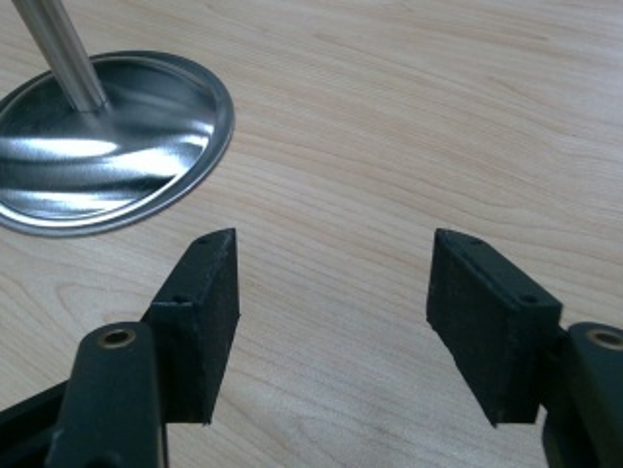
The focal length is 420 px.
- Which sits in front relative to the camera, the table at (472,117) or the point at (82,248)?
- Looking at the table at (472,117) and the point at (82,248), the camera sits closer to the point at (82,248).
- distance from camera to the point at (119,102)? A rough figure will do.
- The point at (119,102) lies at roughly 229 mm from the camera.
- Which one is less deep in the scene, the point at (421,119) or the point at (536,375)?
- Of the two, the point at (421,119) and the point at (536,375), the one nearest the camera is the point at (536,375).
